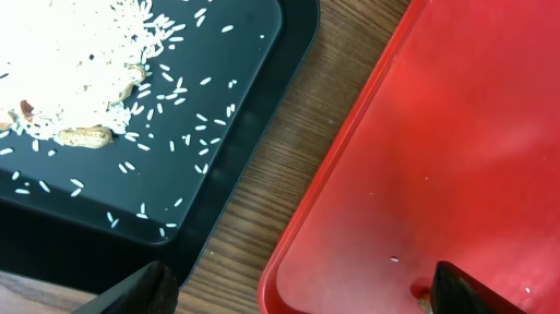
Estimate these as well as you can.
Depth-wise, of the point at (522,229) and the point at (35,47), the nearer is the point at (35,47).
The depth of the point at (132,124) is 19.8 centimetres.
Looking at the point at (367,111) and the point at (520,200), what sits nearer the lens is the point at (367,111).
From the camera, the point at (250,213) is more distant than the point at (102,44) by 5.2 centimetres.
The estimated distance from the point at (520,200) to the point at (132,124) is 28.1 centimetres.
